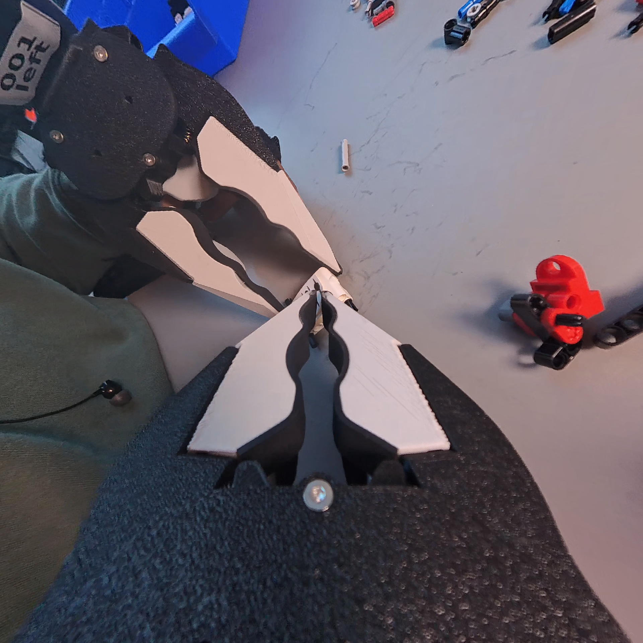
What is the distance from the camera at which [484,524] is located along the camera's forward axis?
48 mm

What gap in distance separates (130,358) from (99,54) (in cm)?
20.5

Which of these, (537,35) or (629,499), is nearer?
(629,499)

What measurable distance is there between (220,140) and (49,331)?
0.22 metres

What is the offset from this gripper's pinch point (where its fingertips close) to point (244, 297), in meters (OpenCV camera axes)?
(-0.047, 0.000, 0.011)

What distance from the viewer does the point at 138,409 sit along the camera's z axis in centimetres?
20.7

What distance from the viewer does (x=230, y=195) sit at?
201mm

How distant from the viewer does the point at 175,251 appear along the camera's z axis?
15.5cm

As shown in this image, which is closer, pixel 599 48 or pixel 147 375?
pixel 599 48

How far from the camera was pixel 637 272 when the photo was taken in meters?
0.10

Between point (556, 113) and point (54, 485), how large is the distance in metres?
0.33

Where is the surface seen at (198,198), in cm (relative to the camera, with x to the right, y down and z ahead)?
(-7.8, -7.8, 17.1)

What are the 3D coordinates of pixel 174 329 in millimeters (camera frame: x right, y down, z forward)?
(-136, 8, 250)

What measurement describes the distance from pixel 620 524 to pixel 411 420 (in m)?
0.09

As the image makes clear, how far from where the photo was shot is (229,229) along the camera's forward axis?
0.791ft

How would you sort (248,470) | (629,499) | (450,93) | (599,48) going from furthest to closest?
(450,93), (599,48), (629,499), (248,470)

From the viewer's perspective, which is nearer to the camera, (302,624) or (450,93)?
(302,624)

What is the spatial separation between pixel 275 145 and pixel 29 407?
23.8 cm

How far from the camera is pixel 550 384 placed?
110 millimetres

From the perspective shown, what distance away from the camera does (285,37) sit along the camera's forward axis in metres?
0.26

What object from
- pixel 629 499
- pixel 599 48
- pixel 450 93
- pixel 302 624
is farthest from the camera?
pixel 450 93

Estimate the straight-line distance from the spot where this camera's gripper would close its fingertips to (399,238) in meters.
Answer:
0.06

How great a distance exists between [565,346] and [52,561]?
0.850 ft

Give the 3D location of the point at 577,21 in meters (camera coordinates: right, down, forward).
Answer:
(0.122, -0.143, 0.129)

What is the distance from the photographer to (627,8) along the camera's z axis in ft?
0.41

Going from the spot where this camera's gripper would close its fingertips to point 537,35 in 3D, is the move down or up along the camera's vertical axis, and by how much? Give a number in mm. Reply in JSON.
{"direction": "up", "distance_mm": 136}

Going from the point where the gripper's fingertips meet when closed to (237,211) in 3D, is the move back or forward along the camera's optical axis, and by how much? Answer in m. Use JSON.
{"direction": "forward", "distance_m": 0.089}
